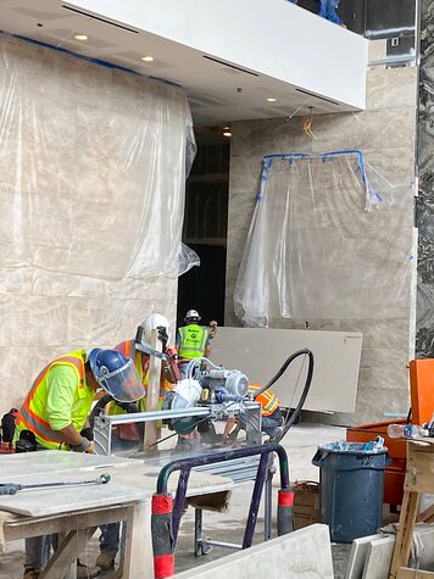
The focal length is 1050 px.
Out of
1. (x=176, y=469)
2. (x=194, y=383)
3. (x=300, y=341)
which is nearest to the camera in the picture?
(x=176, y=469)

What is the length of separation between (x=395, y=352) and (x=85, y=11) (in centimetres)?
561

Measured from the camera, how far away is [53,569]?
3692mm

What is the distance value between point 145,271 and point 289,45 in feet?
9.27

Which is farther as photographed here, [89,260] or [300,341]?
[300,341]

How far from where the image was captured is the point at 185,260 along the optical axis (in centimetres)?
1161

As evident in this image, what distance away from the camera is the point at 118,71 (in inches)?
427

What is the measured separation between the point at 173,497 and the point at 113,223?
7135 mm

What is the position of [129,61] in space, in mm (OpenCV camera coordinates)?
(-852, -2254, 10449)

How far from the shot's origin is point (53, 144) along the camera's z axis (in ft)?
33.4

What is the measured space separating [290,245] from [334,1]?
118 inches

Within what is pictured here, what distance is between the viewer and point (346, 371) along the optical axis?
12310mm

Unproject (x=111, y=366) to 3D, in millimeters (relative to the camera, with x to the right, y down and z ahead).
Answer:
(-518, 381, 5316)

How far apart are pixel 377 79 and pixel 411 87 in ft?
1.50

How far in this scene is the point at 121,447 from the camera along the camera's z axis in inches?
228

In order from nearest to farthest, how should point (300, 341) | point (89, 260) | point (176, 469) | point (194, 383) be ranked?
point (176, 469)
point (194, 383)
point (89, 260)
point (300, 341)

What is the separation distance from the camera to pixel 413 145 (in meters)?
12.1

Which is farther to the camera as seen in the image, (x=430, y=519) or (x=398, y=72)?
(x=398, y=72)

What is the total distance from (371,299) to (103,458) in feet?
28.1

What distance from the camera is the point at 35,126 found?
9998mm

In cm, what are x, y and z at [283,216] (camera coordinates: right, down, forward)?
(84, -92, 1310)

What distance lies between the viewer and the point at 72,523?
3350 mm
